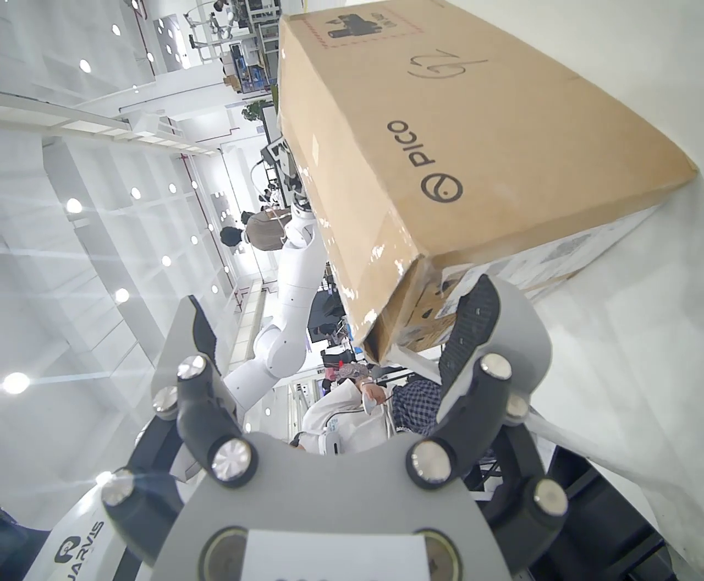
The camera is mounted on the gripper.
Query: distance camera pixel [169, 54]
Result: approx. 5.45 m
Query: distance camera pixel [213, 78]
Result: approx. 5.10 m
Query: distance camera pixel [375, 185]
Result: approx. 0.12 m
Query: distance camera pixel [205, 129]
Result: approx. 6.22 m
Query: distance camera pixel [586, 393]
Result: approx. 0.22 m
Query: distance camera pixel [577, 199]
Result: approx. 0.10 m
